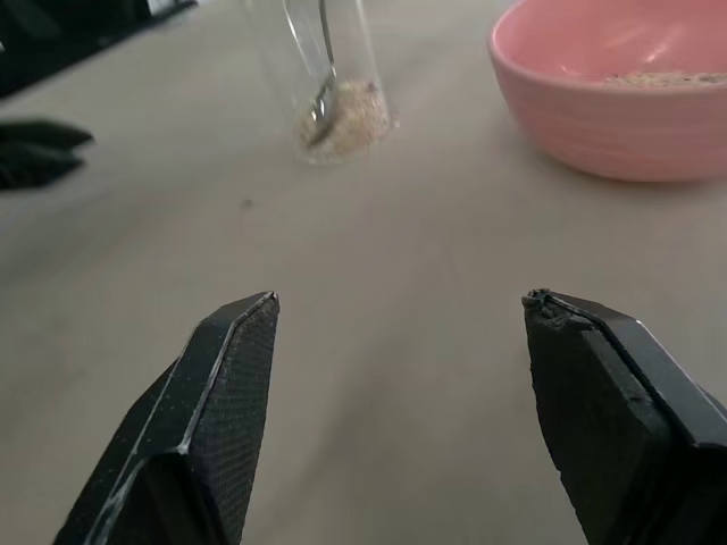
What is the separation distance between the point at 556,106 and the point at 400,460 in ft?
0.438

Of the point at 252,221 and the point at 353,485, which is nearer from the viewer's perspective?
the point at 353,485

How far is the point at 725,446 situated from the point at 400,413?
0.248 feet

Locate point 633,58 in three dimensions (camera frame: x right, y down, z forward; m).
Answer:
(0.134, -0.103, 0.215)

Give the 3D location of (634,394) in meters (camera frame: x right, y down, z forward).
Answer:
(0.039, 0.017, 0.062)

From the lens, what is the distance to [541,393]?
8.8 centimetres

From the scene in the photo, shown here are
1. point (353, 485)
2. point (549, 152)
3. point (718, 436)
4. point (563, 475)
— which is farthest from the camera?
point (549, 152)

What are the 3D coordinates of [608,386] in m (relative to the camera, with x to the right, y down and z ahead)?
(0.037, 0.017, 0.066)

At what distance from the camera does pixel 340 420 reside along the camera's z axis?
12.3cm

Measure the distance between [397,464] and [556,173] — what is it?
0.468ft

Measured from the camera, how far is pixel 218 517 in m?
0.063

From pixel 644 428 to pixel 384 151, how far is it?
0.664ft

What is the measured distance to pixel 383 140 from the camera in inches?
9.82

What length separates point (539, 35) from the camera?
21.0 centimetres

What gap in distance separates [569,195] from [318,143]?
13.3 cm

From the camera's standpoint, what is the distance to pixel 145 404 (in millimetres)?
62

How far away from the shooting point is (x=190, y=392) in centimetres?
6.3

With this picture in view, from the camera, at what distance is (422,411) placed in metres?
0.118

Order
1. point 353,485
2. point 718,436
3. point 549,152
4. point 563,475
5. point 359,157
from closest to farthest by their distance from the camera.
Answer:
point 718,436 < point 563,475 < point 353,485 < point 549,152 < point 359,157

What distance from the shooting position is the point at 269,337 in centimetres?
9.4

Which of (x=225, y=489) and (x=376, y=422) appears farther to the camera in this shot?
(x=376, y=422)

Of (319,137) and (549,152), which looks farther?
(319,137)

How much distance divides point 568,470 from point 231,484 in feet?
0.182
